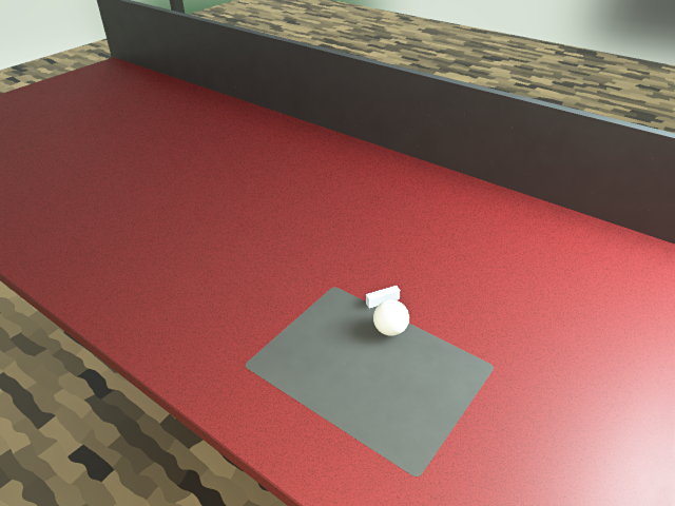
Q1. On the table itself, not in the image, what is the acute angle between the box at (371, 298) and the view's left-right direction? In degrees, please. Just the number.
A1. 22

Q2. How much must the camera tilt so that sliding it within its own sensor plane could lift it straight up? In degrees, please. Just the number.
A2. 38

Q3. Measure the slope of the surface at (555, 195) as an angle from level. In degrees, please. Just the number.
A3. 90

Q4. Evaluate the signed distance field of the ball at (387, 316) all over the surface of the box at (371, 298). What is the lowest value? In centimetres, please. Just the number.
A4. 3.1

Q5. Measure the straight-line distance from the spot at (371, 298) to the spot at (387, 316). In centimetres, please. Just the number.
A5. 7.9

